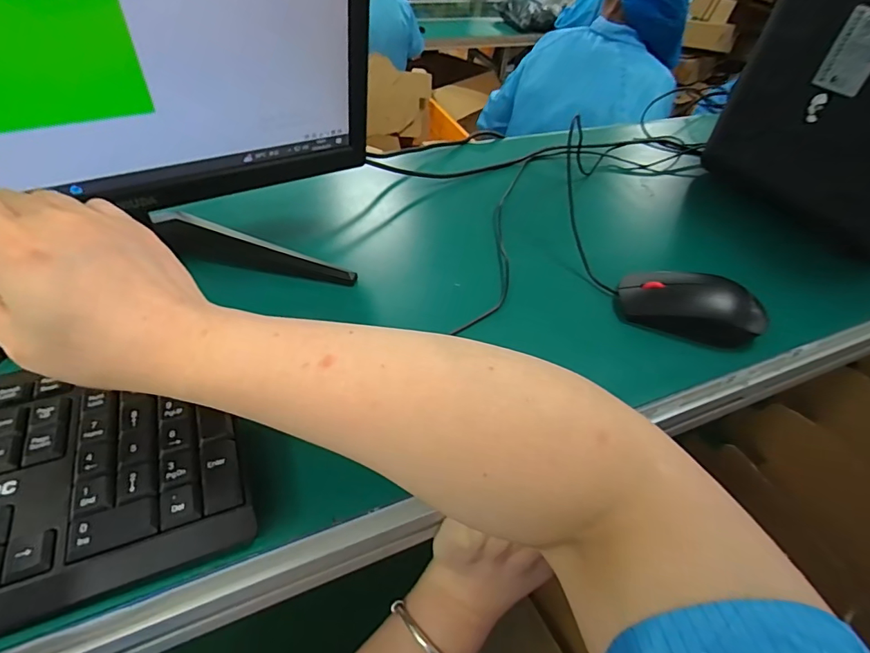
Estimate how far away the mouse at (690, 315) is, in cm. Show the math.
Edge pixels: (616, 288), (767, 323)
Physical size ~ 12.4 cm
Size in the image = sqrt((767 - 616)**2 + (323 - 288)**2) = 155 px
Focal length ~ 470 px
Depth = focal length * physical size / size in the image = 470 * 12.4 / 155 = 37.6 cm
